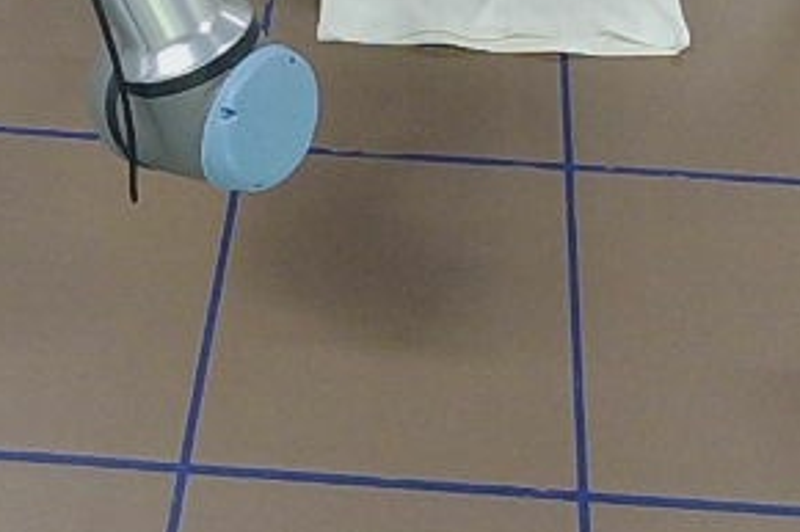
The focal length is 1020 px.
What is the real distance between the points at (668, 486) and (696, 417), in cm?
8.4
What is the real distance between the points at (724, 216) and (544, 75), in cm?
28.9
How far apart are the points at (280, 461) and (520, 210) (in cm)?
40.3
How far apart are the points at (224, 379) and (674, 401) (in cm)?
47.1
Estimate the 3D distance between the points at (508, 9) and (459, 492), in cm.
65.7
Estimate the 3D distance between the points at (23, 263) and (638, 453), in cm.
70.1
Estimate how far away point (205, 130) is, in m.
0.77
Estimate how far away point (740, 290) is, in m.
1.14
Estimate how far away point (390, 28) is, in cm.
135.4
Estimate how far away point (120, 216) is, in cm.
119.1
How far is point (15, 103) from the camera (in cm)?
128.7
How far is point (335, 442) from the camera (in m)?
1.03
